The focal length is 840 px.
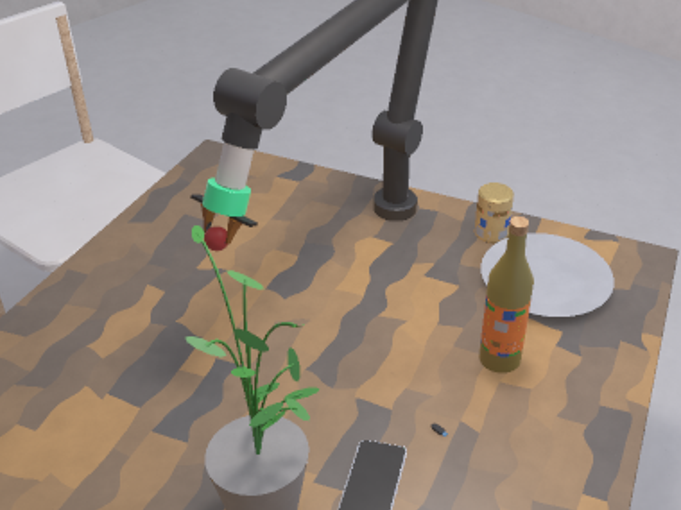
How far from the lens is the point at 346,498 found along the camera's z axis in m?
1.254

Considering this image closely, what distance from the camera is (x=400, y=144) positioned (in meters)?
1.707

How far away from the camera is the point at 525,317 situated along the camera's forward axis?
139.7 centimetres

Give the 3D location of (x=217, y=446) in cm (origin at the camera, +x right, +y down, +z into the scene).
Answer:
(-16.9, 26.6, 118.9)

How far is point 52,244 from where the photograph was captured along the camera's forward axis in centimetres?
205.2

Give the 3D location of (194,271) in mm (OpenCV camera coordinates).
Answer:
(-286, 32, 1703)

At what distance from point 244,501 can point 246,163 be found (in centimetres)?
49.6

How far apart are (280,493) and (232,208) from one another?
433 mm

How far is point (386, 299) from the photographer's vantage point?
162.4cm

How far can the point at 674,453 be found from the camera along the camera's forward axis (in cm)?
207.7

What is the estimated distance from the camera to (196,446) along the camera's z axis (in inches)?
53.22

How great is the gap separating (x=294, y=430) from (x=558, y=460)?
1.405 ft

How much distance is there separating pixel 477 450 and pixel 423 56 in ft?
2.579

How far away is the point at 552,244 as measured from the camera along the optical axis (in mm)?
1734

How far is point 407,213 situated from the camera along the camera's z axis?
5.973 feet

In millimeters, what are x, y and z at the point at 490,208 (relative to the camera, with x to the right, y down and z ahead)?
(308, -96, 1708)
